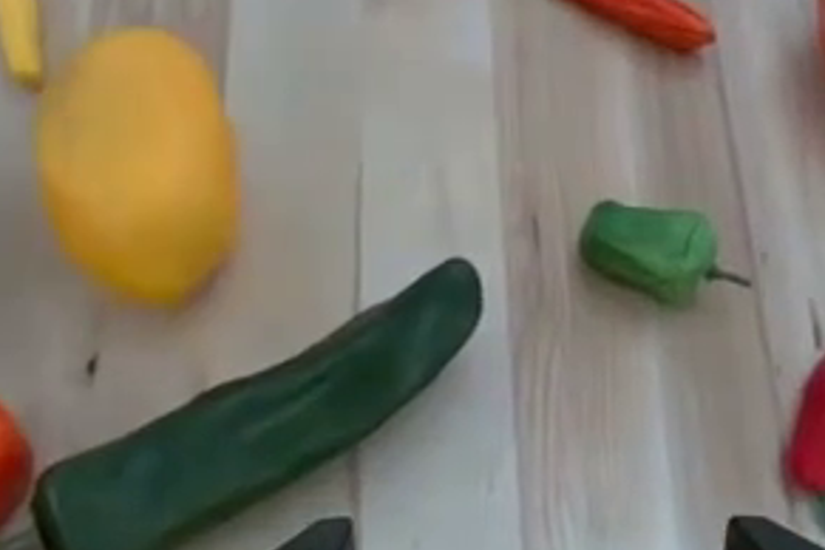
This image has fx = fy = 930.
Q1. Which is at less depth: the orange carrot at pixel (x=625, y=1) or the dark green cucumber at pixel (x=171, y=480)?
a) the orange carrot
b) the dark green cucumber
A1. b)

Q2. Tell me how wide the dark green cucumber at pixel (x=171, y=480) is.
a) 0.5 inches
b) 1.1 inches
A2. b)

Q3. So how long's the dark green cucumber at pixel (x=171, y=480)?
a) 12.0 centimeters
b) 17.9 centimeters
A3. a)

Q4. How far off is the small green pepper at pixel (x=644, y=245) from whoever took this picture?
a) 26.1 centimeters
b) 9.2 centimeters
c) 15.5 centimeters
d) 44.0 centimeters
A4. a)

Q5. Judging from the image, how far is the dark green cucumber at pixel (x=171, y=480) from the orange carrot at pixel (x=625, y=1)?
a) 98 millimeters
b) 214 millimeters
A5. b)

